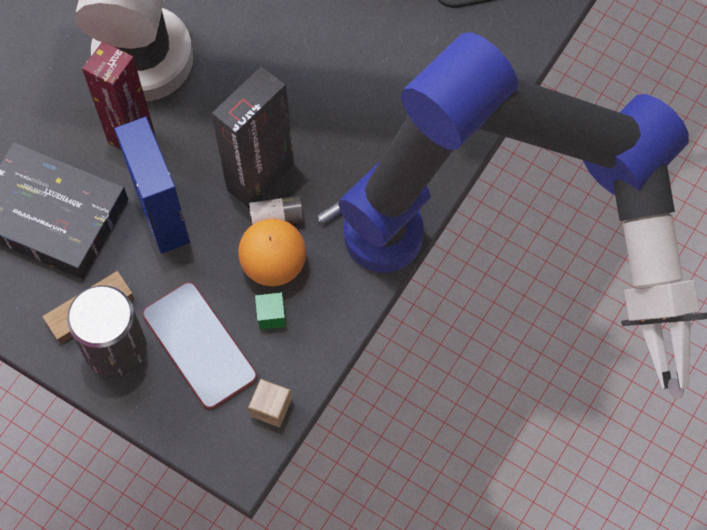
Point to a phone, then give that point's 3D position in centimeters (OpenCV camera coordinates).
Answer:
(200,345), at (-17.9, 9.4, 168.7)

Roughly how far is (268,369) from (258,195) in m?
0.221

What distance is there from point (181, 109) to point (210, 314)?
0.285 meters

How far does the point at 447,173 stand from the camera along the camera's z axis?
5.842 feet

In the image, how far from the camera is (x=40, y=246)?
5.603 feet

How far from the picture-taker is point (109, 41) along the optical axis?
5.617ft

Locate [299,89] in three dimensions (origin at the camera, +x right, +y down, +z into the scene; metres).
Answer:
(-0.069, -0.222, 1.828)

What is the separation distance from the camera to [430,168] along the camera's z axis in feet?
4.731

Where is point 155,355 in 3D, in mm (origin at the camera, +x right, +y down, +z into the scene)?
(-231, 106, 1691)

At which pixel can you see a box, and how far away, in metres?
(56, 209), 1.726 metres

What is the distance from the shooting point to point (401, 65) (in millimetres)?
1841

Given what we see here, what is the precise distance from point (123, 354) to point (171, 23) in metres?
0.456

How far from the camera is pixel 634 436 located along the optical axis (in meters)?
2.446

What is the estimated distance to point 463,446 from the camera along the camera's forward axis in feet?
8.010

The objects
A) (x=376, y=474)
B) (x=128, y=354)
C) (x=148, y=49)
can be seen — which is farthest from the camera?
(x=376, y=474)

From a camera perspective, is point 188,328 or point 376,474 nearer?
point 188,328

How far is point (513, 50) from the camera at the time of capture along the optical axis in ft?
6.064

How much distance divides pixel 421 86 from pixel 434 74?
1.6 centimetres
